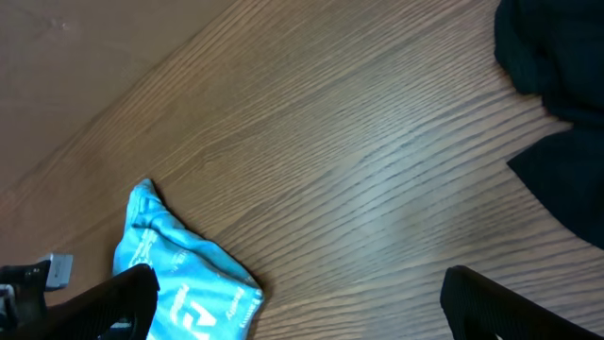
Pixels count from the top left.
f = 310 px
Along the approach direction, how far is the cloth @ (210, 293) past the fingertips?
Still 19.6cm.
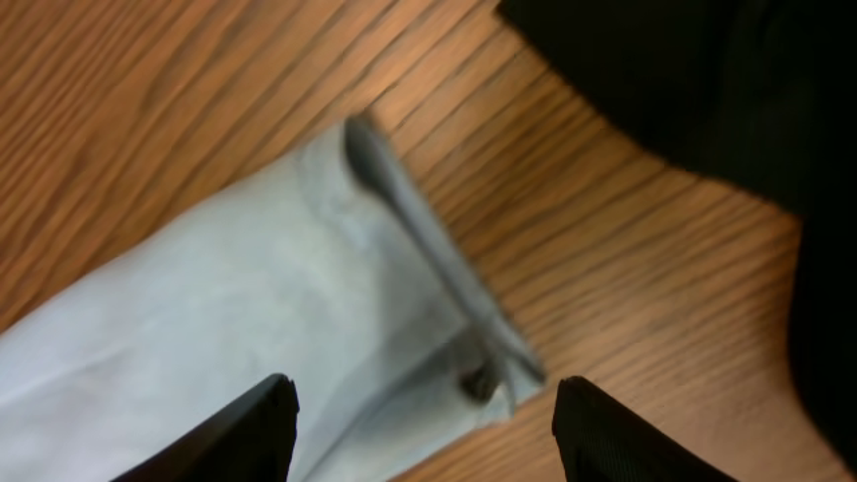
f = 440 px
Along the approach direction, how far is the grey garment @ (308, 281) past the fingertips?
Still 7.6cm.
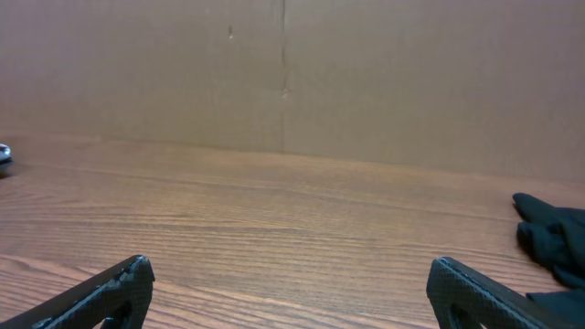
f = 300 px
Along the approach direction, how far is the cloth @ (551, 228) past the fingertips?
Still 22.1cm.
